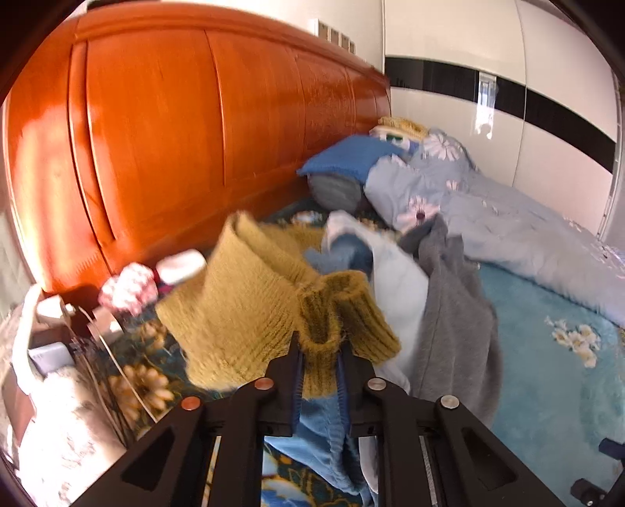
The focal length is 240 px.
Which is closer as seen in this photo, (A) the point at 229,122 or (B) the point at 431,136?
(A) the point at 229,122

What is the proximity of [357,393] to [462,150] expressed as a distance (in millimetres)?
1482

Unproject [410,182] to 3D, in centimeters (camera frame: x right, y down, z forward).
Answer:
(25.2, -24.5, 56.9)

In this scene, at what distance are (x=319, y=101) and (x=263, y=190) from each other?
0.356 m

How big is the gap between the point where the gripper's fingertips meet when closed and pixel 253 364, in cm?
4.4

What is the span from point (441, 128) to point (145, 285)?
1.866 m

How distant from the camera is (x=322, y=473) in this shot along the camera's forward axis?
0.148m

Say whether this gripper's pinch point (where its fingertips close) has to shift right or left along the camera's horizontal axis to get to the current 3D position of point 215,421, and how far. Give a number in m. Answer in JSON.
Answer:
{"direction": "left", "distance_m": 0.033}

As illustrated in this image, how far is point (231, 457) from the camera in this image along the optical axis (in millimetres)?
45

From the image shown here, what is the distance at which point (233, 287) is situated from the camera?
0.177 meters

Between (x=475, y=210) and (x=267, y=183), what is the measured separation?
58.1 centimetres

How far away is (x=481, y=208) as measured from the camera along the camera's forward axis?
1.889ft

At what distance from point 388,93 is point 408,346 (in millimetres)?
1546

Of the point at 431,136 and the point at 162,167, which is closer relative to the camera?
the point at 162,167

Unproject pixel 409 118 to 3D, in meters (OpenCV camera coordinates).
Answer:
(0.687, -1.142, 1.389)

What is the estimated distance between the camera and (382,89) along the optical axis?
101.5 centimetres

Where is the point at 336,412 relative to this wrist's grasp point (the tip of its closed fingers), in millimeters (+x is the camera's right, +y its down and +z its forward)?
(15, 64, 20)

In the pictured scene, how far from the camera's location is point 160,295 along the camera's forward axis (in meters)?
0.332

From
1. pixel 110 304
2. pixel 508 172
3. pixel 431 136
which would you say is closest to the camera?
pixel 110 304

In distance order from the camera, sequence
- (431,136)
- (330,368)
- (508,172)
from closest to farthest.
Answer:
1. (330,368)
2. (431,136)
3. (508,172)

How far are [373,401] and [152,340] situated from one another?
31.6 cm

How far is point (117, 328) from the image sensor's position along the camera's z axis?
252 mm

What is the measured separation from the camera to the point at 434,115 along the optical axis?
4.199 ft

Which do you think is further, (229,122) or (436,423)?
(229,122)

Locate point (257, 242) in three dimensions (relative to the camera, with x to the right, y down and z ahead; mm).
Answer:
(-48, -26, 194)

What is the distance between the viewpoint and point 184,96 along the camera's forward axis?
11.09 inches

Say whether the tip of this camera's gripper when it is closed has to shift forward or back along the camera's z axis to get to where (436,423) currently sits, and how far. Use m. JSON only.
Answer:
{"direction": "back", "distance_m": 0.071}
